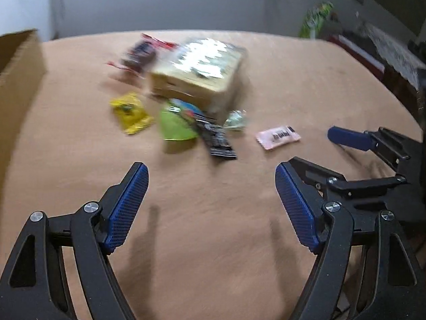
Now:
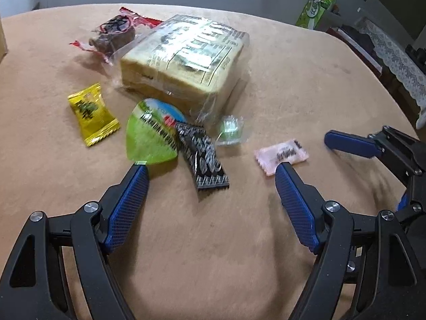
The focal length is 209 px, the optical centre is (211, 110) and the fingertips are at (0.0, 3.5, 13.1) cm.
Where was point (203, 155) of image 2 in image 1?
[215, 134]
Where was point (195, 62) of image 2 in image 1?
[206, 72]
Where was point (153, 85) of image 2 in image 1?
[176, 90]
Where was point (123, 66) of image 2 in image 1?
[152, 77]
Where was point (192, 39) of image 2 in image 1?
[202, 55]
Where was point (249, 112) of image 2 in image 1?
[250, 107]
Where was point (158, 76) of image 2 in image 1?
[180, 83]
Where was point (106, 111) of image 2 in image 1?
[142, 110]
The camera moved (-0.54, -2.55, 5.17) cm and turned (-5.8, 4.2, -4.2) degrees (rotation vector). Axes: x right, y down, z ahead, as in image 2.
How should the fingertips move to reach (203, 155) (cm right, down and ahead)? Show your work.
In image 1: (215, 134)
Lens distortion: small
Corrected for the turn = (215, 134) rotated by (5.8, -4.2, 4.2) degrees = (199, 112)
Disparity in y = 112 − 155 = -43 px
Pixels from centre = 112 − 110 = 2 px
Depth = (focal length × move down − pixels from centre × move ahead) ÷ disparity = (209 × (-2.55) − 2 × 5.17) ÷ (-43) = (-532.95 − 10.34) ÷ (-43) = -543.29 ÷ (-43) = 12.6 cm
Right of the camera = (x − centre x) × depth ÷ focal length = (203 − 211) × 12.6 ÷ 209 = -0.5 cm
Down from the camera = (y − centre y) × depth ÷ focal length = (155 − 110) × 12.6 ÷ 209 = 2.7 cm
Offset = (right, down, depth) − fingertips = (-0.5, 2.7, 12.6) − (0.0, 3.5, 13.1) = (-0.5, -0.8, -0.5) cm
Would the fingertips close on that exact spot? yes
